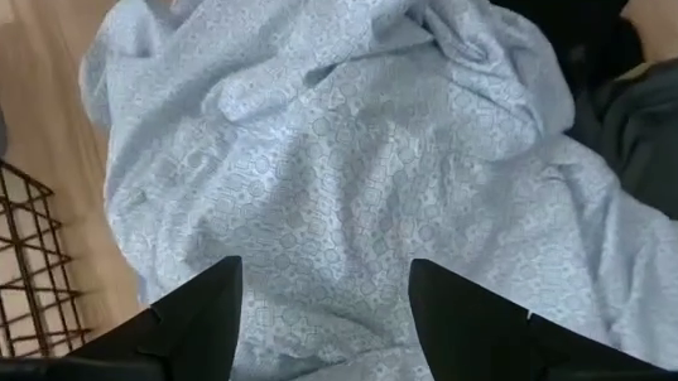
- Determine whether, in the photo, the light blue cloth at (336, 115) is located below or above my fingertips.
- above
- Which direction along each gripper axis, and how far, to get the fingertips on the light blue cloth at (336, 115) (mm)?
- 12 millimeters to the right / 32 millimeters up / 107 millimeters forward
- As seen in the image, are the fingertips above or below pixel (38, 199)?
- below
